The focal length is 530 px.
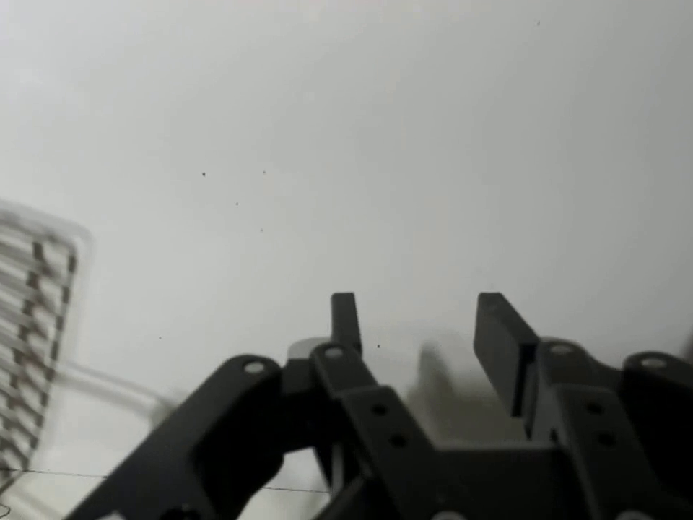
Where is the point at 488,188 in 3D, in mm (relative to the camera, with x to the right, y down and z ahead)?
(77, -39, 291)

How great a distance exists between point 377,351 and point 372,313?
0.026 metres

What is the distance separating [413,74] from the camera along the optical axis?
0.268m

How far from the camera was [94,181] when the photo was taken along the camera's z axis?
28.1 centimetres

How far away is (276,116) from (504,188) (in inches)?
5.05

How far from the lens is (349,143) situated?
27.9cm

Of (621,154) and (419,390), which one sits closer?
(621,154)

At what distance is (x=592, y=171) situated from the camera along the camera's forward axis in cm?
29.0

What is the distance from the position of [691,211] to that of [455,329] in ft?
0.472

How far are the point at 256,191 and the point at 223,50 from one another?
0.072 m

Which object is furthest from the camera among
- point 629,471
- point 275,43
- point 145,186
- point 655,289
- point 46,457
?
point 46,457

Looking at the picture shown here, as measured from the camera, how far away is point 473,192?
29.1cm

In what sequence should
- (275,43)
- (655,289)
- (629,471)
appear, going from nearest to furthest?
(629,471)
(275,43)
(655,289)

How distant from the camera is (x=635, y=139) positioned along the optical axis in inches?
11.22

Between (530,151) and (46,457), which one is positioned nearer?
(530,151)

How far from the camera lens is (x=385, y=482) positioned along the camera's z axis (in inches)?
3.06

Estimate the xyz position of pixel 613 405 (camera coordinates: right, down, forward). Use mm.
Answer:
(49, 27, 100)

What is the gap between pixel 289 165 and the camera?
0.282 meters

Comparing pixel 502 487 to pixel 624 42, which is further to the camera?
pixel 624 42

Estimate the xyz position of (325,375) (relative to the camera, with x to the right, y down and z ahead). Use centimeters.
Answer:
(-0.5, 2.5, 11.6)

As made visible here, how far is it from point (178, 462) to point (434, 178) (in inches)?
8.92

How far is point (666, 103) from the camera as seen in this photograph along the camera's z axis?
11.01 inches

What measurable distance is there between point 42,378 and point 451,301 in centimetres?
25.5
